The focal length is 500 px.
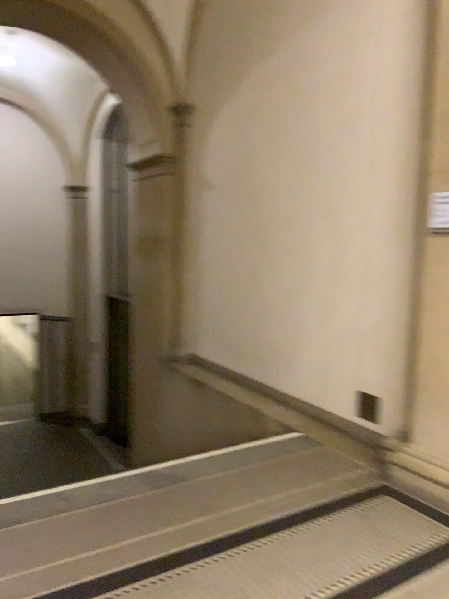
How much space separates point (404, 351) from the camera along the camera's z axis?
3.51m

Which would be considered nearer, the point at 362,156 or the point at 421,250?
the point at 421,250

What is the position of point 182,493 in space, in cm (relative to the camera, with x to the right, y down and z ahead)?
(-26, 116, 296)

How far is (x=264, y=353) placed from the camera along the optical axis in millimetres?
4957

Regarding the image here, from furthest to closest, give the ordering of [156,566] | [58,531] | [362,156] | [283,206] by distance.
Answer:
[283,206], [362,156], [58,531], [156,566]

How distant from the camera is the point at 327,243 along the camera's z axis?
13.6ft

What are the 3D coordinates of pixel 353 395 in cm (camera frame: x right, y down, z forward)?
(101, 77, 395)

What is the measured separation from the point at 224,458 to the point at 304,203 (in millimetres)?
2269

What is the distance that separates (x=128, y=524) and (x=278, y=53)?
13.8ft

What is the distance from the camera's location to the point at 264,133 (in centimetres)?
491

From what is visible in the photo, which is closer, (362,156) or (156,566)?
(156,566)

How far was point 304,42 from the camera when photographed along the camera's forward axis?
14.3 feet

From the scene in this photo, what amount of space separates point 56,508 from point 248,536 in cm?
108

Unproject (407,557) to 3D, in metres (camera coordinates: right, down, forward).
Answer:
(0.87, 1.25, 2.40)

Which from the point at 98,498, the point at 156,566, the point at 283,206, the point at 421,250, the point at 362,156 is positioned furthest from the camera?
the point at 283,206

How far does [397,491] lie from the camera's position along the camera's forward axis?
10.0ft

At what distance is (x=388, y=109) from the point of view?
141 inches

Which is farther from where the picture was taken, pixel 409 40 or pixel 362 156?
pixel 362 156

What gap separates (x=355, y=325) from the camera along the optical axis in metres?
3.90

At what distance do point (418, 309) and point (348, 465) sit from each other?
1.17 meters

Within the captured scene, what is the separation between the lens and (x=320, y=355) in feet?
14.0

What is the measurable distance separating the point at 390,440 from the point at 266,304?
1878 mm

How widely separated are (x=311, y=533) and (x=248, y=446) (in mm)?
1108
